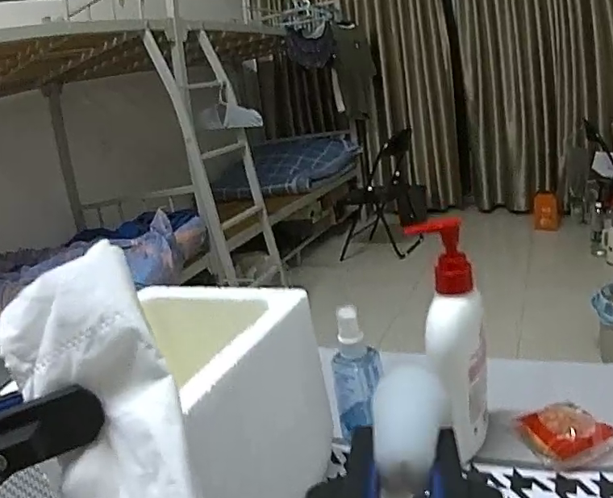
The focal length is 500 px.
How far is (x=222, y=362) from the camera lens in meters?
0.279

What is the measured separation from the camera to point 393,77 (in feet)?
12.102

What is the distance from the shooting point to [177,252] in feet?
5.962

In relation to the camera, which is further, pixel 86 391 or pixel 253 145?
pixel 253 145

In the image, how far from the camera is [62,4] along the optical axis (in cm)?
242.6

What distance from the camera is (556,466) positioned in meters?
0.330

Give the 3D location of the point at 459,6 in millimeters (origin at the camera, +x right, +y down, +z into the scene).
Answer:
(1052, -1865, 3299)

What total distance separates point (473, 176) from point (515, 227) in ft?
2.205

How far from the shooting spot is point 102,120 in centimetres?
279.5

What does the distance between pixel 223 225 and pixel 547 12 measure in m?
2.790

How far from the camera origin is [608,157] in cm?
259.6

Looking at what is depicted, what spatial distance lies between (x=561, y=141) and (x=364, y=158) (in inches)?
61.67

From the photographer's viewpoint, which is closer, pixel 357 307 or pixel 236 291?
pixel 236 291

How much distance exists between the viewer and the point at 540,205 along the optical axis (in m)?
3.081

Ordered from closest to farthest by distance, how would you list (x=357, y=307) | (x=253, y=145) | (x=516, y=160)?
(x=357, y=307) < (x=516, y=160) < (x=253, y=145)

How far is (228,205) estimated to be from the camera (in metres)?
2.908

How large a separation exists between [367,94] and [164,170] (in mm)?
1621

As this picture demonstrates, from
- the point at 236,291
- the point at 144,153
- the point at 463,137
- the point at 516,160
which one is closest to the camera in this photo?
the point at 236,291

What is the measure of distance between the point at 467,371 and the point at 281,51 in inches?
144.85

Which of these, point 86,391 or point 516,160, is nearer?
point 86,391

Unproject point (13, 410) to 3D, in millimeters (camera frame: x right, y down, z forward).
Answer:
(-90, 43, 124)

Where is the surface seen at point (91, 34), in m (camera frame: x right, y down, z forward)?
(-0.841, -0.821, 1.631)

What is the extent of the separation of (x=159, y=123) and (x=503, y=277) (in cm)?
242.0
